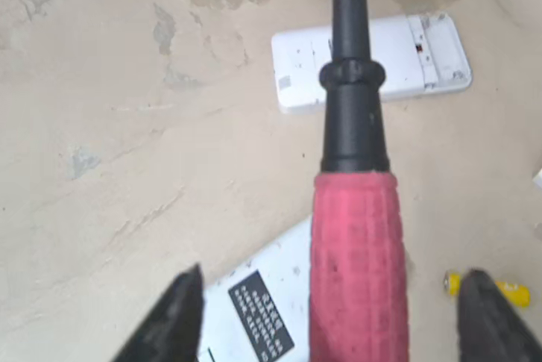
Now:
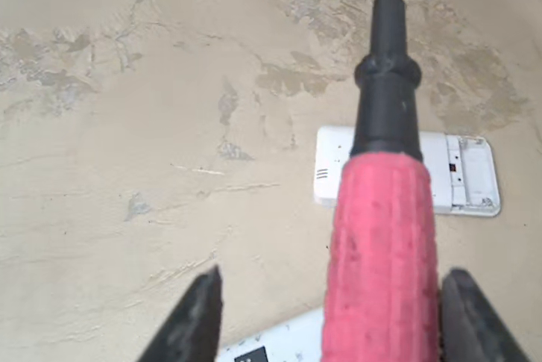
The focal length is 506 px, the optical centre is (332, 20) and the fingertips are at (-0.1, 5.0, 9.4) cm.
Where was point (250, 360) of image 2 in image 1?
[245, 287]
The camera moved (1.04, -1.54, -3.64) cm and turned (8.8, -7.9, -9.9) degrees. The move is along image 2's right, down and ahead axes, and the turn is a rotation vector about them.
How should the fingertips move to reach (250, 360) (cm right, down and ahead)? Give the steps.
Same point in image 1: (245, 287)
Lens distortion: small, but non-square pixels can throw off triangulation
Depth by eye: about 27.1 cm
Right of the camera: about -4.4 cm
Down from the camera: about 17.1 cm
Offset = (right, down, depth) - fingertips = (-4.4, 17.1, 27.1) - (-0.1, 5.0, 9.4) = (-4.3, 12.1, 17.7) cm
Between the fingers? no
